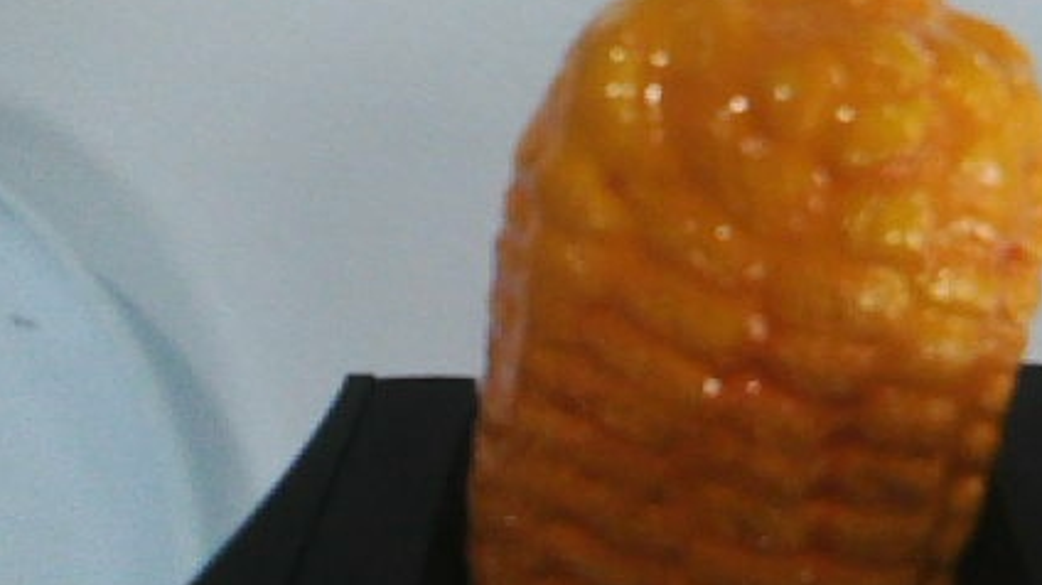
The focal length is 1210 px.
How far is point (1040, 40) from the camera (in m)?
0.23
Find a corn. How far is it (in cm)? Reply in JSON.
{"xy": [777, 237], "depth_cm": 8.6}
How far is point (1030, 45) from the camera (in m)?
0.23
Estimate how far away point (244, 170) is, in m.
0.24
